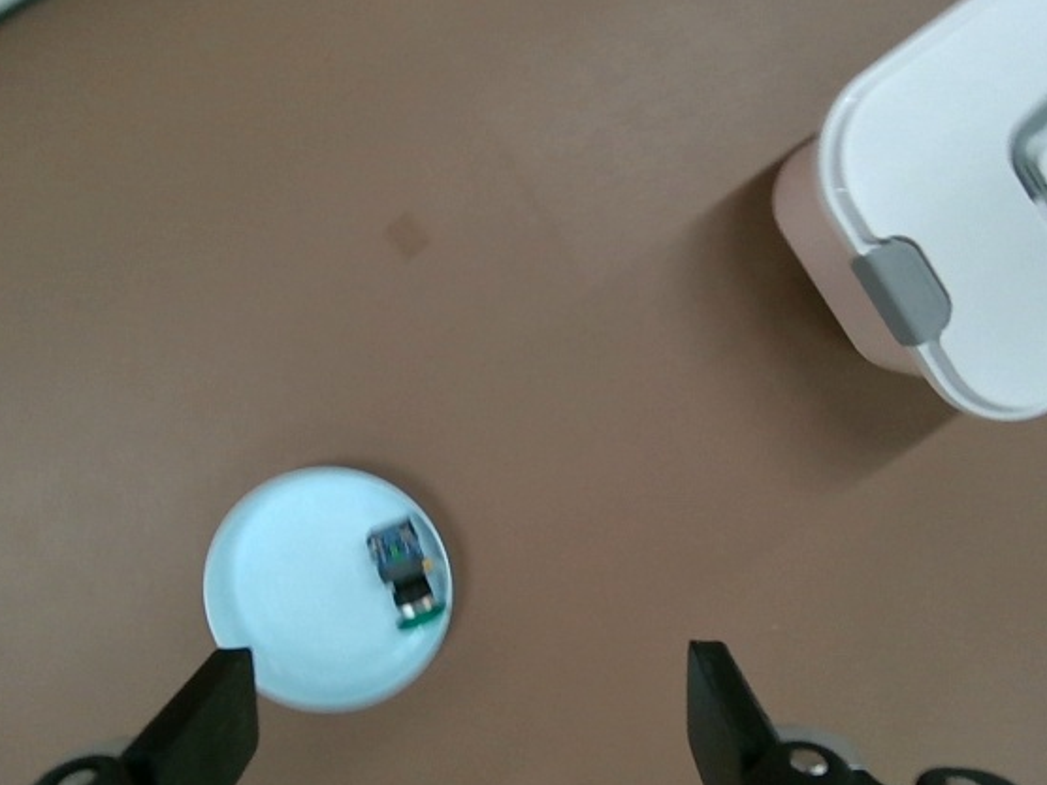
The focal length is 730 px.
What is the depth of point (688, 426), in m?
0.587
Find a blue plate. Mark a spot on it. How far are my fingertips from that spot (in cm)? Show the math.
Where the fingertips would meet: at (476, 656), depth ≈ 16.4 cm
Blue plate: at (296, 593), depth ≈ 57.1 cm
Forward = object depth - fingertip depth = 57.1 - 16.4 = 40.7 cm
Right of the fingertips ≈ -16.7 cm
Down from the fingertips ≈ 10.5 cm
Total distance = √(forward² + right² + down²) = √(40.7² + (-16.7)² + 10.5²) = 45.2 cm
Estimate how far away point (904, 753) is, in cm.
62.1
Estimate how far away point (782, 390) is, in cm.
59.1
